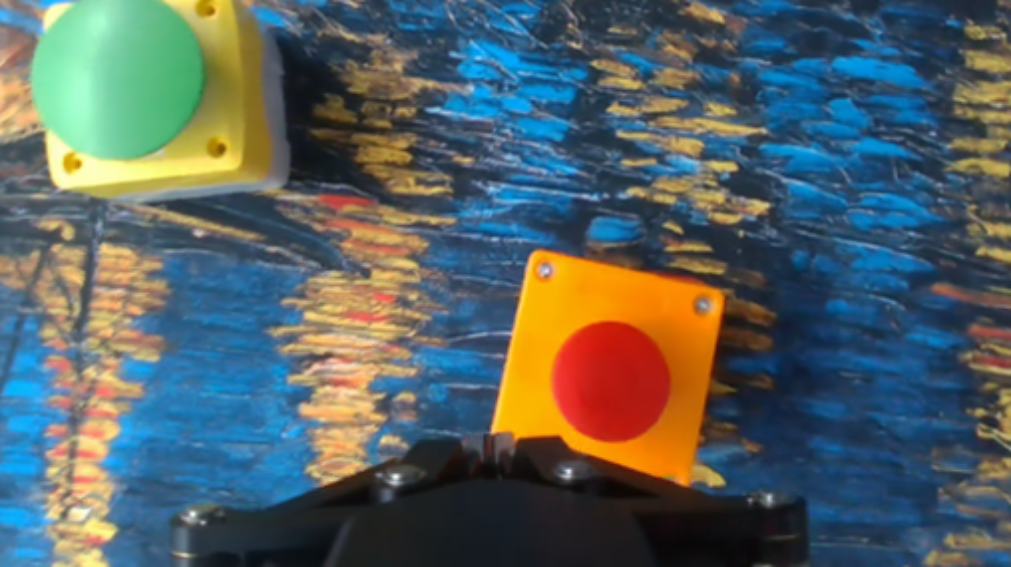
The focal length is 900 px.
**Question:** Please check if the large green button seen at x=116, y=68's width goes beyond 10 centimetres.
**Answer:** No.

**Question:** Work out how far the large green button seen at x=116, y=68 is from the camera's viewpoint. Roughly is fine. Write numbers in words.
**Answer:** Thirty-one centimetres.

